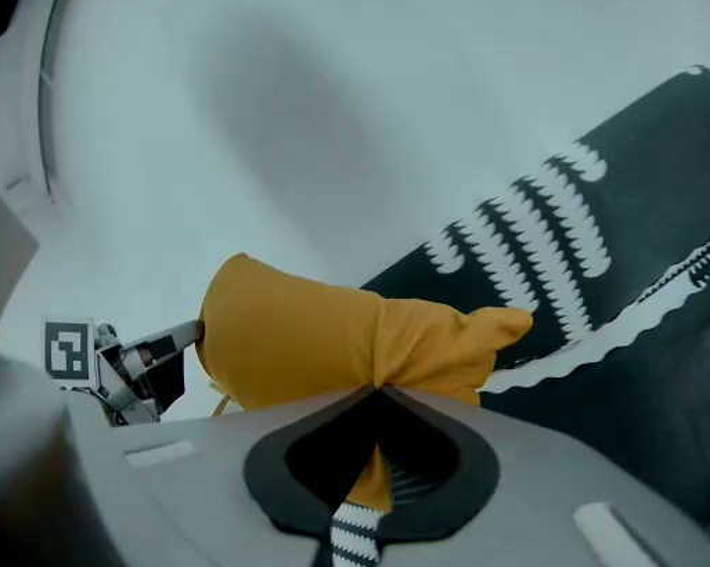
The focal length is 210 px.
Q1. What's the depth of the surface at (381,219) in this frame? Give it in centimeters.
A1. 36.1

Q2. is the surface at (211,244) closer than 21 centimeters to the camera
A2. no

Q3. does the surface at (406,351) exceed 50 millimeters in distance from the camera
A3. yes

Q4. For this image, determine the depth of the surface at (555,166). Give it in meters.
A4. 0.199

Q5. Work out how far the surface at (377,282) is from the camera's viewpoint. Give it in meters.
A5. 0.433

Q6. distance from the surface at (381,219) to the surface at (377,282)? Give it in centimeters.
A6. 13.4

